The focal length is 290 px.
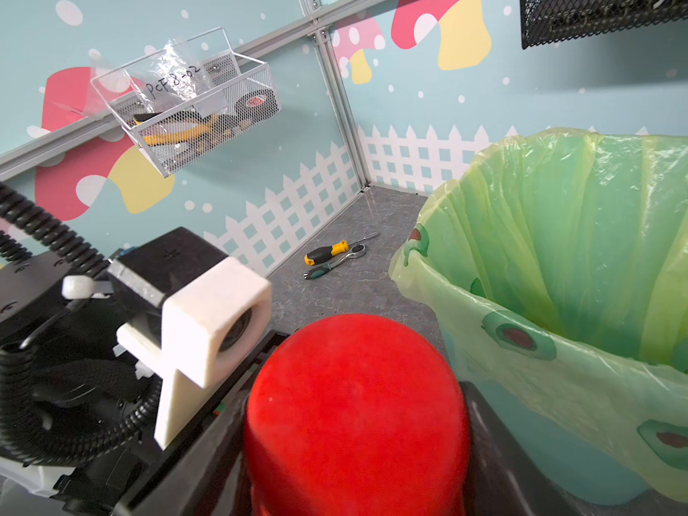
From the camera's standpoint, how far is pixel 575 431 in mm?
192

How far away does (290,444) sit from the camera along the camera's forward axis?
76 millimetres

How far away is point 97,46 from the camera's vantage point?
0.48 meters

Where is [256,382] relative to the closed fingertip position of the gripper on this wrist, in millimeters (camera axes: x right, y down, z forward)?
(-29, -12, -6)

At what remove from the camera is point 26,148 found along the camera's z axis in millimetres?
448

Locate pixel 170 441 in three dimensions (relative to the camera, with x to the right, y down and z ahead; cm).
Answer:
(-7.9, 7.8, 13.5)

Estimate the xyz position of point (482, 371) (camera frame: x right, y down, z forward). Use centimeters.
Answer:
(11.7, 8.9, 24.5)

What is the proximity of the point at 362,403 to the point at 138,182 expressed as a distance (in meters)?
0.67

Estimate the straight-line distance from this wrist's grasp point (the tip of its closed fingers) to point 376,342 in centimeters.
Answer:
2.3

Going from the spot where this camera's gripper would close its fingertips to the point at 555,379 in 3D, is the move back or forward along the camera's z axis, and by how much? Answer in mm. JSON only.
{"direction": "forward", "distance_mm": 75}

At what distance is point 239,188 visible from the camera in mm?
706

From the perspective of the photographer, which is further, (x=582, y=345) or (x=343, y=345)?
(x=582, y=345)

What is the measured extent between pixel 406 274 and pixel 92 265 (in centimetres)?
21.7

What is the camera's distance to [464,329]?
0.22m

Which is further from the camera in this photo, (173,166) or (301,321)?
(301,321)

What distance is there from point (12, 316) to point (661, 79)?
66.9 cm

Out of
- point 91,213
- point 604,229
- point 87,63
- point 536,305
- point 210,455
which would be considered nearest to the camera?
point 210,455

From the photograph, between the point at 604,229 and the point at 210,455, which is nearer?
the point at 210,455

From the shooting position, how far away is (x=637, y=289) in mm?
251

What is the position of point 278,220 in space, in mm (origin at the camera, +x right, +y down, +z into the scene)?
(-182, -100, 803)

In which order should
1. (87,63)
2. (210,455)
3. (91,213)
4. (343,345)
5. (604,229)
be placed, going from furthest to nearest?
1. (91,213)
2. (87,63)
3. (604,229)
4. (343,345)
5. (210,455)

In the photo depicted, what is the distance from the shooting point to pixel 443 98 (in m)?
0.61

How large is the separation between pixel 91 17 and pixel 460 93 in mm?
664

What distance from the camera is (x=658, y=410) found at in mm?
132

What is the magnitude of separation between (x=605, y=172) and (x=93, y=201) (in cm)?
76.0

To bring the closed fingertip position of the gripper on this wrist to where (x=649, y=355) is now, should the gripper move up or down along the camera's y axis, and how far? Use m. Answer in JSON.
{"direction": "down", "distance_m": 0.028}

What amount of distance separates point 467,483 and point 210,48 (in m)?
0.72
